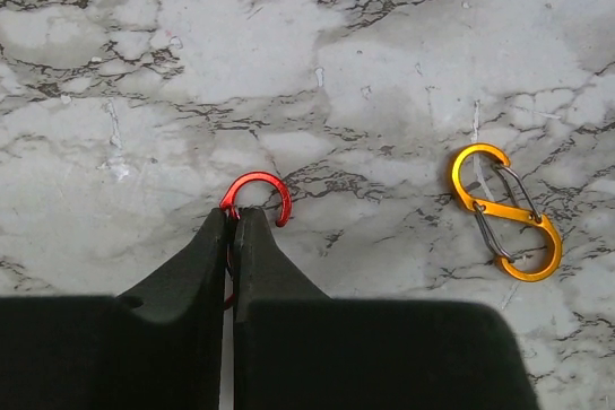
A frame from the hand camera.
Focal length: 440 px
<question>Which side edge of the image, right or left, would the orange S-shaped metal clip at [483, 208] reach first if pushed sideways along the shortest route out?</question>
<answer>right</answer>
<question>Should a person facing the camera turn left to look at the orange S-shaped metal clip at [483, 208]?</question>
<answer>yes</answer>
